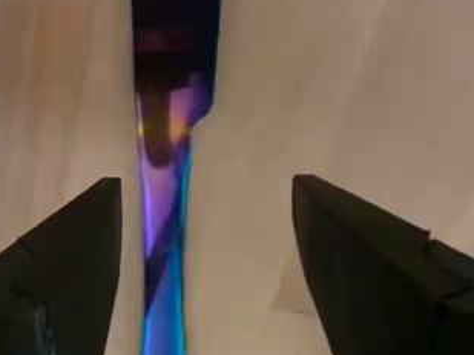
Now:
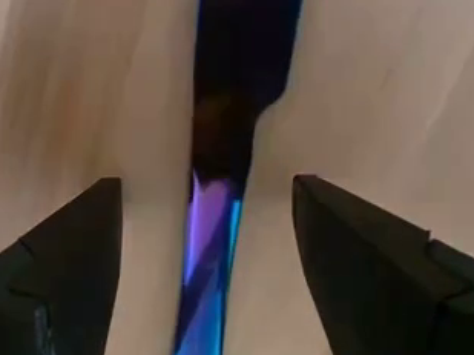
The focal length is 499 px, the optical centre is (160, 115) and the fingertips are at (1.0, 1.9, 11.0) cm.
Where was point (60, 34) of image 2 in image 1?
[22, 76]
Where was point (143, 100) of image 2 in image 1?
[97, 122]
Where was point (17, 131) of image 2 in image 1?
out of view
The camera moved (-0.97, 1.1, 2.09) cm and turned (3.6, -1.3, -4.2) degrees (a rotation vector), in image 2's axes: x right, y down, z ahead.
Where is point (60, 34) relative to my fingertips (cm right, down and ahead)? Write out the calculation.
In image 1: (22, 76)
Lens distortion: small
With the camera's turn undone = (22, 76) rotated by (-3.6, 1.3, 4.2) degrees = (37, 98)
Shift in y = 98 - 34 = 64 px
Pixels from centre = 98 - 115 = -17 px
Depth = (focal length * move down - pixels from centre * move ahead) / shift = (499 * 1.1 - (-17) * 2.09) / 64 = (548.9 - (-35.53)) / 64 = 584.43 / 64 = 9.1 cm
Right of the camera = (x - centre x) * depth / focal length = (60 - 160) * 9.1 / 499 = -1.8 cm
Down from the camera = (y - centre y) * depth / focal length = (34 - 115) * 9.1 / 499 = -1.5 cm
From the fingertips = (right, down, depth) - fingertips = (-1.8, -1.5, 9.1) - (1.0, 1.9, 11.0) = (-2.8, -3.4, -1.9) cm
Between the fingers? no
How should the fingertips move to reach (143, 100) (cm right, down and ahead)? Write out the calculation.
In image 1: (97, 122)
Lens distortion: small
With the camera's turn undone = (97, 122) rotated by (-3.6, 1.3, 4.2) degrees = (107, 149)
Shift in y = 149 - 100 = 49 px
Pixels from centre = 149 - 115 = 34 px
Depth = (focal length * move down - pixels from centre * move ahead) / shift = (499 * 1.1 - 34 * 2.09) / 49 = (548.9 - 71.06) / 49 = 477.84 / 49 = 9.8 cm
Right of the camera = (x - centre x) * depth / focal length = (143 - 160) * 9.8 / 499 = -0.3 cm
Down from the camera = (y - centre y) * depth / focal length = (100 - 115) * 9.8 / 499 = -0.3 cm
From the fingertips = (right, down, depth) - fingertips = (-0.3, -0.3, 9.8) - (1.0, 1.9, 11.0) = (-1.3, -2.2, -1.2) cm
Between the fingers? no
